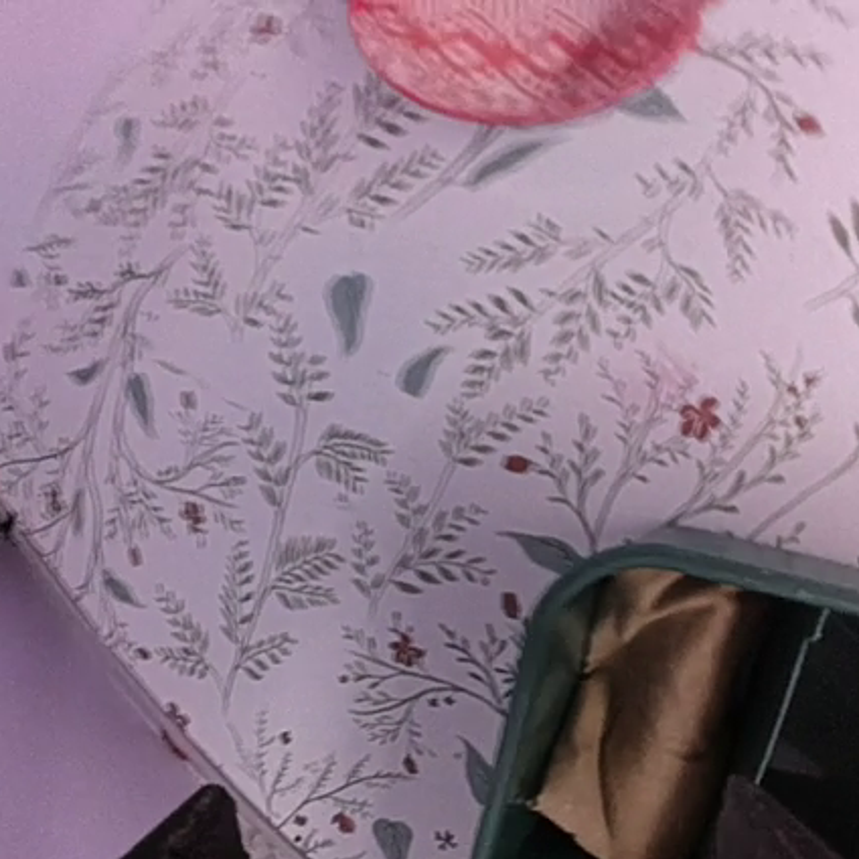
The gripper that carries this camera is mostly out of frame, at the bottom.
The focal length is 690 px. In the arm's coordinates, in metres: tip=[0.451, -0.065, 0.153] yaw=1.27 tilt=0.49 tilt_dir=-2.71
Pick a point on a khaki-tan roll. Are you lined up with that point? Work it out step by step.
Khaki-tan roll: pixel (651, 714)
Spot straight below the gripper: (609, 622)
Gap right in the picture ≈ 0.016 m
Gap up in the picture ≈ -0.023 m
Picture right, in the arm's axes = (cos(yaw), sin(yaw)) = (cos(1.27), sin(1.27)) = (0.296, 0.955)
Picture up, in the arm's axes = (-sin(yaw), cos(yaw)) = (-0.955, 0.296)
Move = gap right × picture right + gap up × picture up = 0.016 × (0.296, 0.955) + (-0.023) × (-0.955, 0.296) = (0.027, 0.008) m
Goal = tip + move = (0.451, -0.065) + (0.027, 0.008) = (0.478, -0.057) m
Distance to move = √(0.027² + 0.008²) = 0.028 m
Lined up (within 0.02 m)? 0.028 ≥ 0.02, so no
